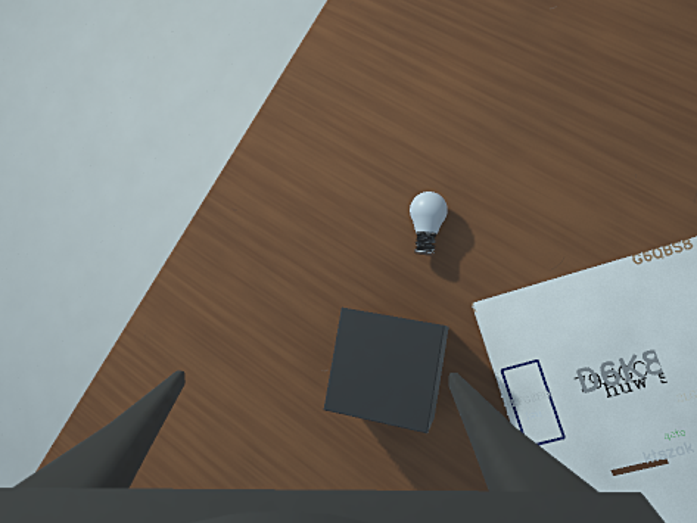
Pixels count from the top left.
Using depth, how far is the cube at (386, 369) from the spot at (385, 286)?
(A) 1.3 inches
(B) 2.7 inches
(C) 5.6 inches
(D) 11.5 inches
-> (B) 2.7 inches
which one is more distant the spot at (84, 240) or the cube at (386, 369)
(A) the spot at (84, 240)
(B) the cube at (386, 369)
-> (A) the spot at (84, 240)
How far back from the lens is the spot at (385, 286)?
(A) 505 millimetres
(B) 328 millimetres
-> (B) 328 millimetres
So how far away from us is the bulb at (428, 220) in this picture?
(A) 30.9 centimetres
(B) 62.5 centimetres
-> (A) 30.9 centimetres
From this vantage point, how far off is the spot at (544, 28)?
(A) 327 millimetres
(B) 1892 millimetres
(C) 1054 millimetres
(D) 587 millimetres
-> (A) 327 millimetres
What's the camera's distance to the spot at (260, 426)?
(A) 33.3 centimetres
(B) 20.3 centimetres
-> (A) 33.3 centimetres
